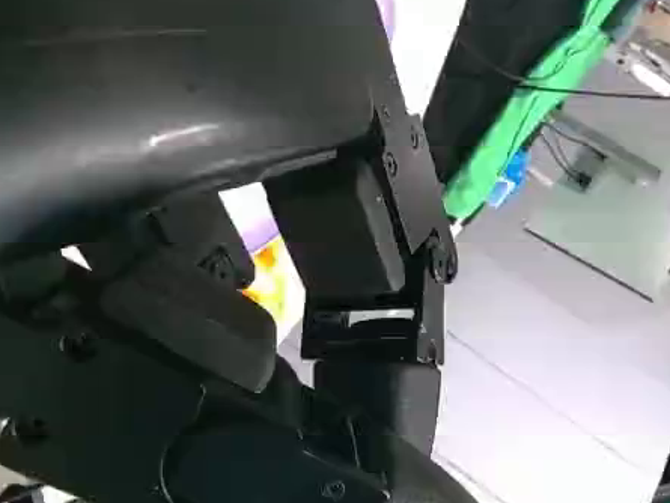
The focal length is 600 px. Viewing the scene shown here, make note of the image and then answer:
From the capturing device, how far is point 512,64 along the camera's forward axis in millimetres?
846

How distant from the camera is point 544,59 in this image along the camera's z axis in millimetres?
827

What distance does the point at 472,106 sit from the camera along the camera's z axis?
920mm

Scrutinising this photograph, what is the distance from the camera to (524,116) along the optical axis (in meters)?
0.980

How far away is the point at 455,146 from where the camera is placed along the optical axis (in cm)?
99.8

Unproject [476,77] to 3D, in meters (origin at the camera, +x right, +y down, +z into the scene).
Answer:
(0.210, -0.257, 0.880)

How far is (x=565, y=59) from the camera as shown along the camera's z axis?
888mm

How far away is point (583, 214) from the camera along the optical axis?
4.919ft

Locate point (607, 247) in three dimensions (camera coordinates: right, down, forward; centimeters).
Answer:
(69.3, -1.1, 146.3)

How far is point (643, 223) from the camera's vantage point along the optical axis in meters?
1.469
